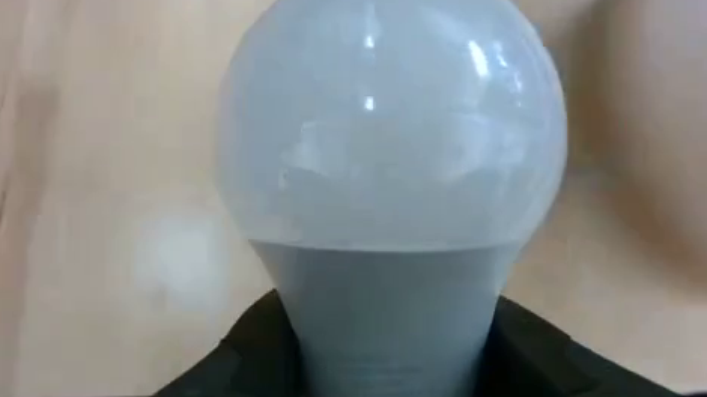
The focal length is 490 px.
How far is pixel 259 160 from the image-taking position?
73 mm

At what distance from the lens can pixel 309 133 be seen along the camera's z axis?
0.069 meters

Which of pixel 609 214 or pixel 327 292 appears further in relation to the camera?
pixel 609 214

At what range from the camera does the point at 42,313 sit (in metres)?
0.147

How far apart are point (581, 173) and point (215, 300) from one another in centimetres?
13.0

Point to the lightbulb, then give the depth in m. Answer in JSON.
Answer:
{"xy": [388, 176], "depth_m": 0.068}

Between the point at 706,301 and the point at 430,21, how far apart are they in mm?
160

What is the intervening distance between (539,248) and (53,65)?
17.3 centimetres

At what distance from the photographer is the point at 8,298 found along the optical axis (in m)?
0.146

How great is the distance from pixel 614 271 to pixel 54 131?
0.192m

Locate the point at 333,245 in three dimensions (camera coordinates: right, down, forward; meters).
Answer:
(-0.003, 0.007, 0.070)

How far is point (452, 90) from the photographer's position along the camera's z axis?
0.221 feet

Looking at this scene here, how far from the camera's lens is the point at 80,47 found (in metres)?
0.162

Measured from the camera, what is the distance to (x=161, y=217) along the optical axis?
0.155 meters

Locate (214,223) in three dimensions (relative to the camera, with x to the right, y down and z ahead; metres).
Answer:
(-0.045, 0.008, 0.156)

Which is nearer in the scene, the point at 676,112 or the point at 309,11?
the point at 309,11

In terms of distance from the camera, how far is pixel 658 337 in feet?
0.535
